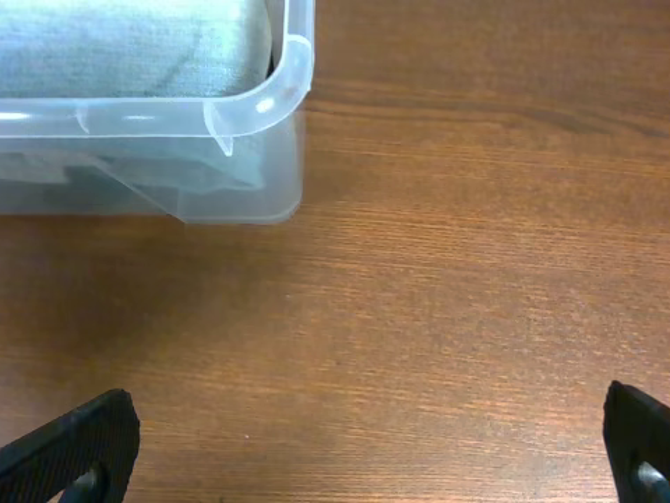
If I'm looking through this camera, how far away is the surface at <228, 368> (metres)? 0.255 m
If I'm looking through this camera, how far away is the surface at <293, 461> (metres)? 0.239 m
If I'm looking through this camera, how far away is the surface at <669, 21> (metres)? 0.316 m
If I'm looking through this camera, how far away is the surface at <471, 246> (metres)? 0.270 m
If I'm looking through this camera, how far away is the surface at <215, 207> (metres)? 0.252 m
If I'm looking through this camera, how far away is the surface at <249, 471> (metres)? 0.238 m
